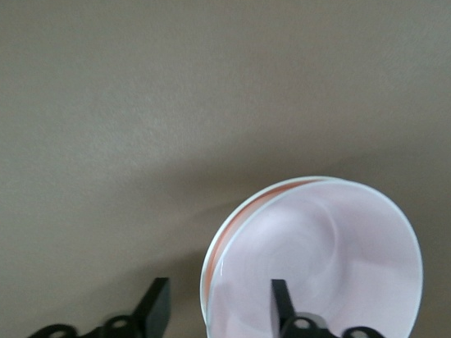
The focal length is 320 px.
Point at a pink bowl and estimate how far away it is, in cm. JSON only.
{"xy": [335, 253], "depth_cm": 21.3}
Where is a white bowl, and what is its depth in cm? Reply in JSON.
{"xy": [206, 271], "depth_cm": 18.9}
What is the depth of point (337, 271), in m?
0.213
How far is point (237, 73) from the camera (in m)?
0.203
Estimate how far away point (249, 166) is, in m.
0.208
